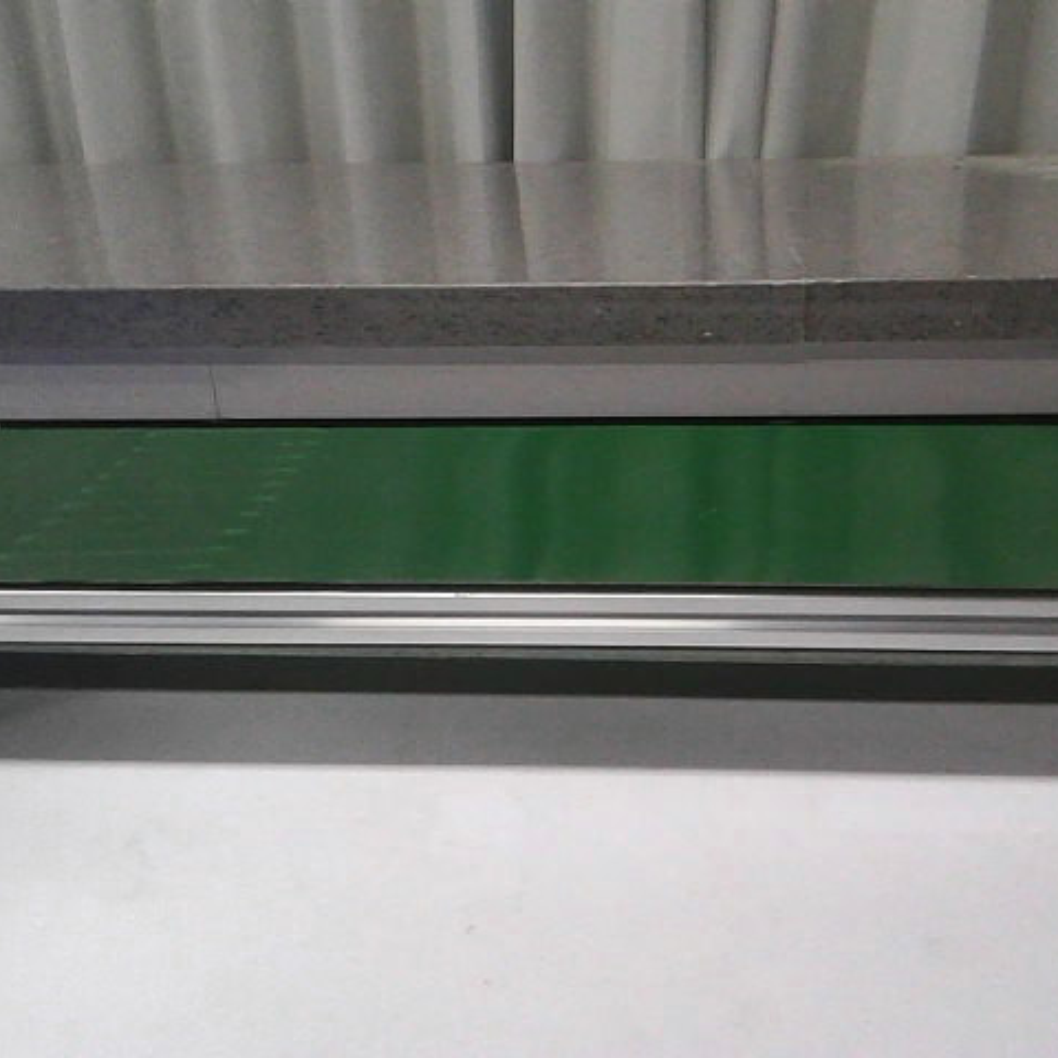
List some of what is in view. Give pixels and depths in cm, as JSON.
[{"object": "green conveyor belt", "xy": [862, 505], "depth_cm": 40.5}, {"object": "white pleated curtain", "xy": [7, 82], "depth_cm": 126.0}]
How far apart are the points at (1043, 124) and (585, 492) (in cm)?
105.5
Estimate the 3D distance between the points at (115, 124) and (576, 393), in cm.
87.5
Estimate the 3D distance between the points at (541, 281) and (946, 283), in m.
0.240
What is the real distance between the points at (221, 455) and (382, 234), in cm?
88.3
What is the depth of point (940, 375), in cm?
67.6
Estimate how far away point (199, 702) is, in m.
0.418
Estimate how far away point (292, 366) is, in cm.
69.1
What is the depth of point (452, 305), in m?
0.654
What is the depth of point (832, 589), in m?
0.353
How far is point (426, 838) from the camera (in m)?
0.347
